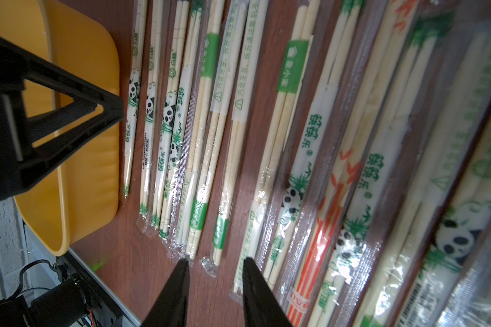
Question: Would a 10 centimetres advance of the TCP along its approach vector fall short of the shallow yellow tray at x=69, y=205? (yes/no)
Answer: no

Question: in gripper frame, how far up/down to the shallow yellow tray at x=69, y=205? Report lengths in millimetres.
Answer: Go 22 millimetres down.

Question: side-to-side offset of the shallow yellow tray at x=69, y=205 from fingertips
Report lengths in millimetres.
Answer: Maybe 142 millimetres to the left.

